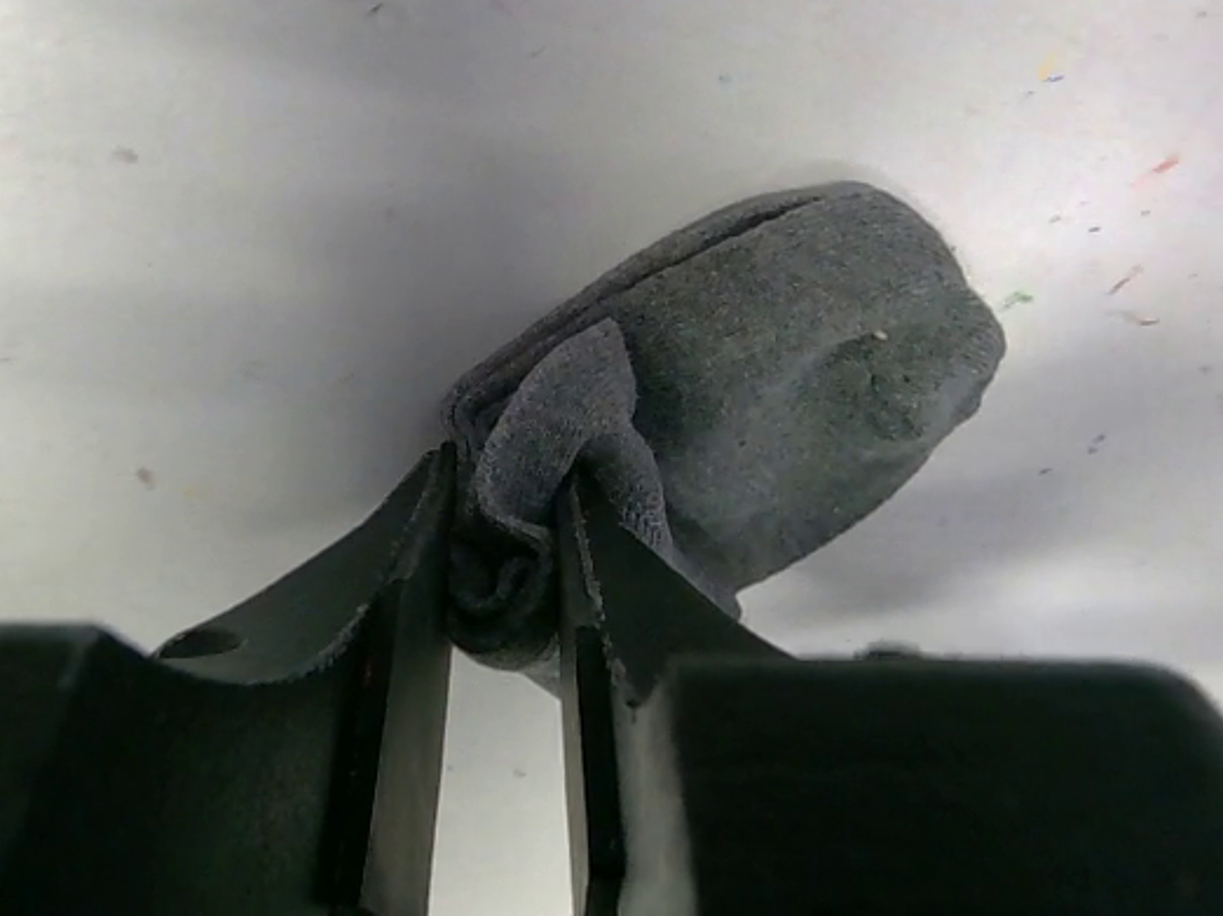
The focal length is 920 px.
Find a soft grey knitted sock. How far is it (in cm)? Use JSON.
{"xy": [762, 373], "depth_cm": 15.6}
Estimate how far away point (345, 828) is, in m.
0.072
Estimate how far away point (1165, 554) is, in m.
0.282
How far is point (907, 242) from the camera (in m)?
0.154
